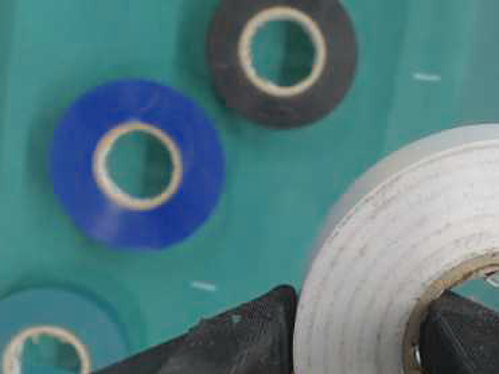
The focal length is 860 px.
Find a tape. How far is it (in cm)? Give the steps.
Position in the image: (123, 219)
Opposite edges: (51, 164), (222, 164)
Size in pixels = 222 - 51 = 171 px
Real size ≈ 7.5 cm
Distance = focal length × real size / size in pixels = 860 × 7.5 / 171 = 37.7 cm
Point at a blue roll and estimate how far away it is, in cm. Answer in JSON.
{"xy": [61, 314], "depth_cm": 39.3}
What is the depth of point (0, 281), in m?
0.403
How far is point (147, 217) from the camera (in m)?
0.390
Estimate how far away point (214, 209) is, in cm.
39.4
